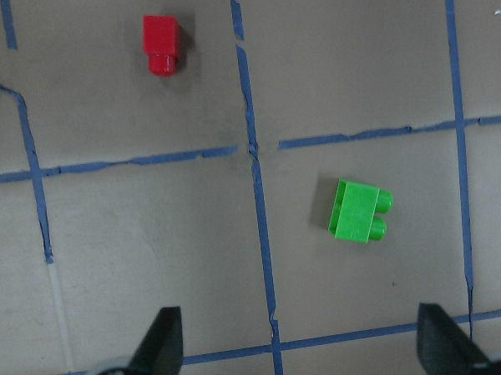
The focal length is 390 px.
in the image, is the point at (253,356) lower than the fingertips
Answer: yes
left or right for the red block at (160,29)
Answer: left
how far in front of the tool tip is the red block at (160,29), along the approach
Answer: 24 cm
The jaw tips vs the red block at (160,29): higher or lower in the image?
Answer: lower
